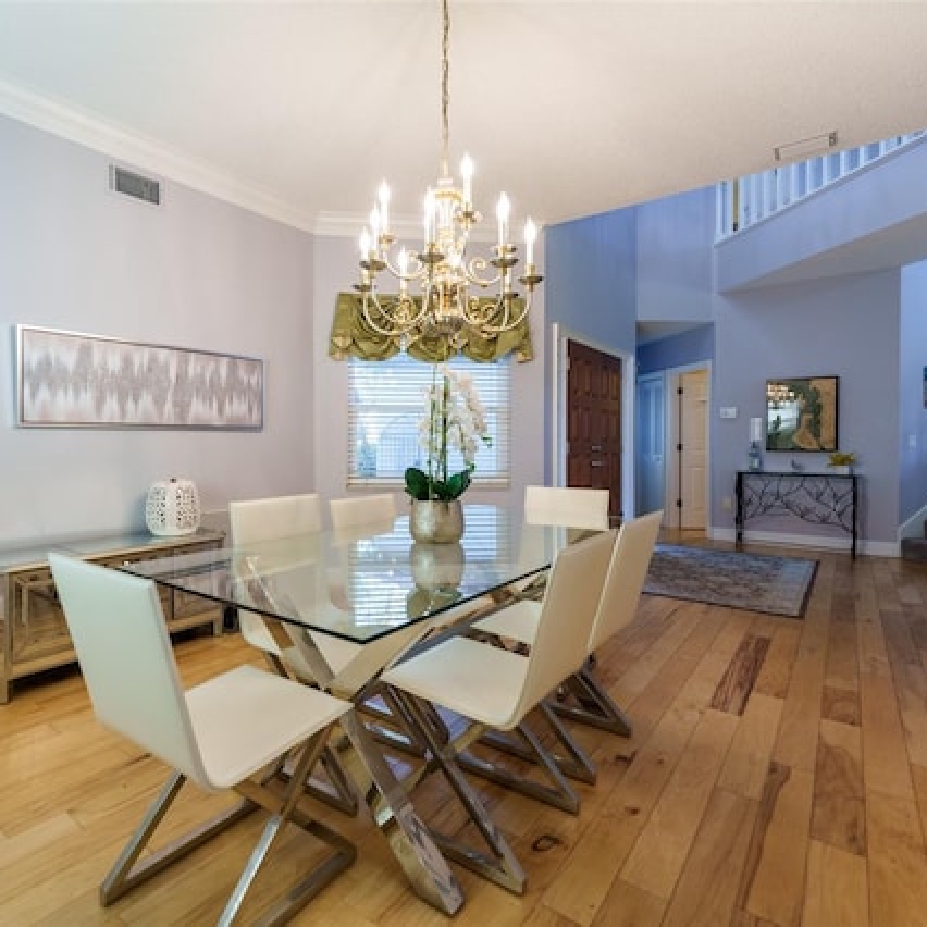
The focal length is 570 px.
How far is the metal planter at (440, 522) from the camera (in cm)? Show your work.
Opposite edges: (409, 522), (464, 522)
Real size ≈ 20.5 cm
Size in pixels = 464 − 409 = 55 px
Distance = focal length × real size / size in pixels = 570 × 20.5 / 55 = 212.5 cm
